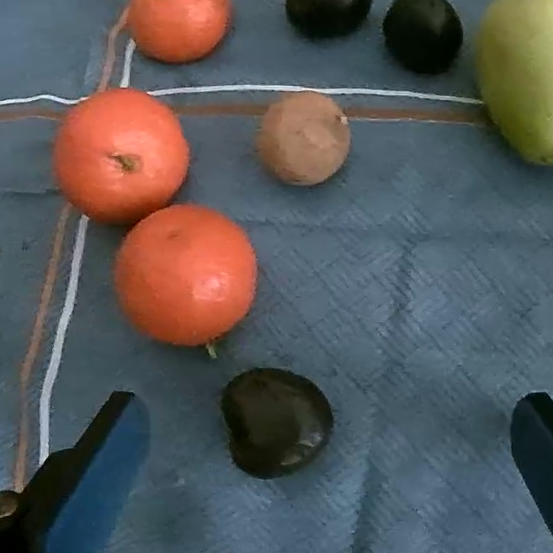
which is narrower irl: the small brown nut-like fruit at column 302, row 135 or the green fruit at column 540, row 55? small brown nut-like fruit
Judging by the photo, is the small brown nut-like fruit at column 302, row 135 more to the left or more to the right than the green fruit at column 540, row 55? left
